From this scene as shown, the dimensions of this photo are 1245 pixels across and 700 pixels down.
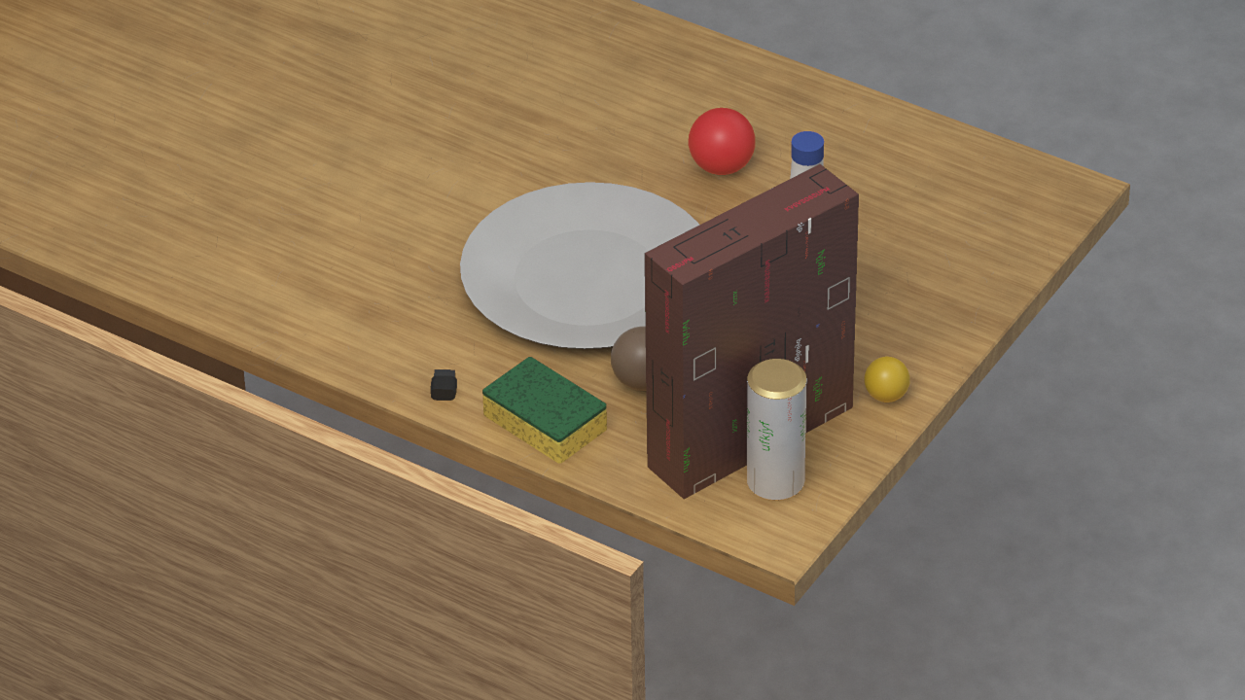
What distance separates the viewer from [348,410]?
4.097 meters

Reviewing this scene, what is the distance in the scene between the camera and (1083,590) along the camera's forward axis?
5.112 metres

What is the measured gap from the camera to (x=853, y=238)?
3.916m

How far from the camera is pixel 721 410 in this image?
3.931 meters

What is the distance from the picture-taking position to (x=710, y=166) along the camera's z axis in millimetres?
4286

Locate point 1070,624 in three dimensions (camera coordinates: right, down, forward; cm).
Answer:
(52.3, 32.1, 507.0)

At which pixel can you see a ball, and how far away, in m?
[722,141], 4.270 m

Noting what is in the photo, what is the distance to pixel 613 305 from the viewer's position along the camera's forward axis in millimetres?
4165

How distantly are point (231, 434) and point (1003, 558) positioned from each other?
5.407 feet

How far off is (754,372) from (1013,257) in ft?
1.403

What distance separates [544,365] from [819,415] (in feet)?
0.859

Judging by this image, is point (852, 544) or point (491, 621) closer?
point (491, 621)

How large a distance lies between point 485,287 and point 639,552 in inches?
41.45

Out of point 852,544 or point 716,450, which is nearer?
point 716,450

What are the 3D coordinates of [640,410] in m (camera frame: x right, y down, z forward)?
(0.017, 0.057, 4.060)

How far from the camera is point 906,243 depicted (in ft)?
13.892

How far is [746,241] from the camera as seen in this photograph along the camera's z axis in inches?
151.06

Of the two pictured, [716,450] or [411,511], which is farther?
[716,450]
